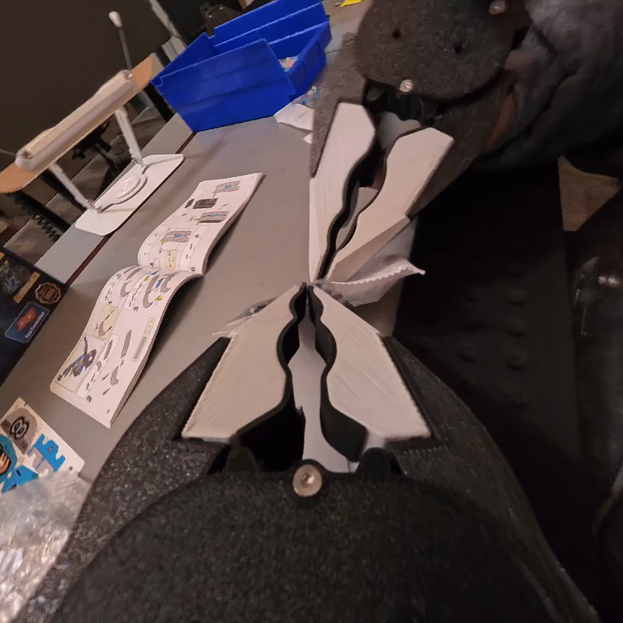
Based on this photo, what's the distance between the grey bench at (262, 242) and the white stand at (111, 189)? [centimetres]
Approx. 48 centimetres.

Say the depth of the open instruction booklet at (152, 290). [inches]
Approx. 12 inches.

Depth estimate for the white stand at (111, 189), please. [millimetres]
Approx. 558 millimetres.

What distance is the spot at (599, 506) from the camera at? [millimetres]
Approx. 128 millimetres.

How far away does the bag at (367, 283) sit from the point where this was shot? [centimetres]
Approx. 15 centimetres.

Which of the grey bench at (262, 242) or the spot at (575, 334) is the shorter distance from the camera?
The spot at (575, 334).

